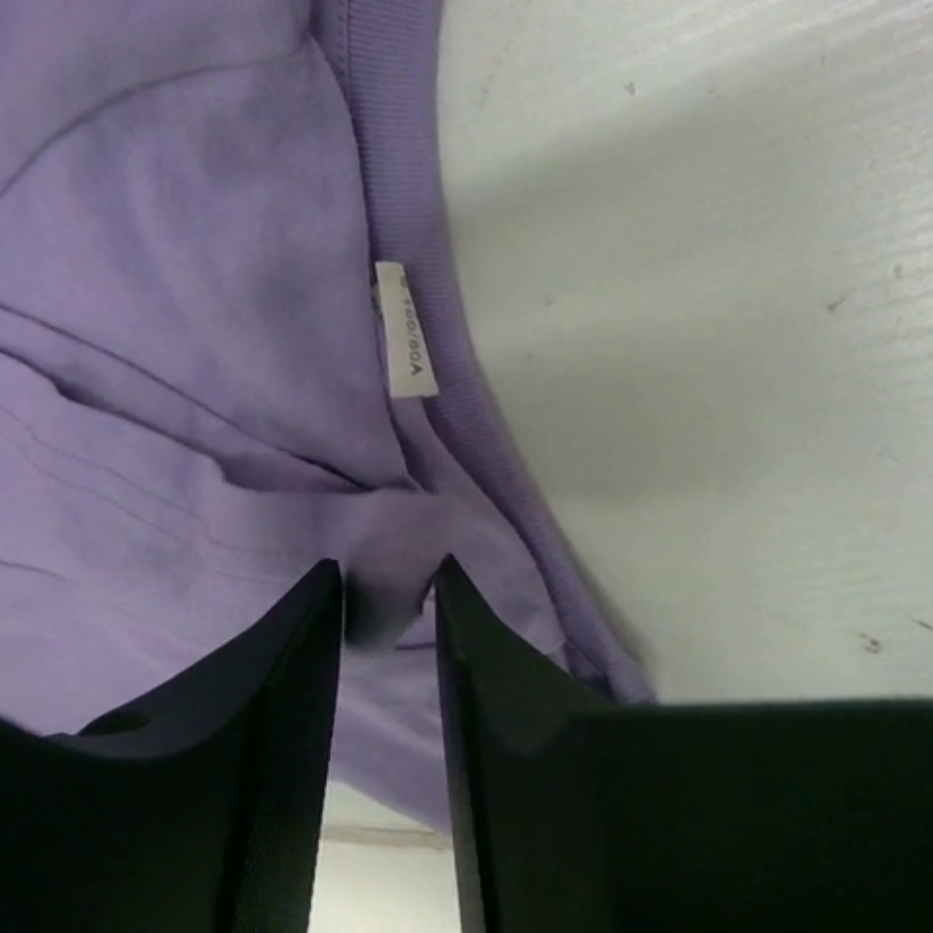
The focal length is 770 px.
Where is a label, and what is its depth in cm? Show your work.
Location: (407, 331)
Opposite edges: (377, 263), (415, 398)
Size in pixels = sqrt((415 - 377)**2 + (398 - 263)**2) = 140 px
Real size ~ 2.7 cm
Distance from the camera = focal length * real size / size in pixels = 770 * 2.7 / 140 = 14.8 cm
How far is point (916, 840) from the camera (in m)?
0.03
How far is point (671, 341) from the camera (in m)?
0.14
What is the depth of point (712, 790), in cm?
3.1
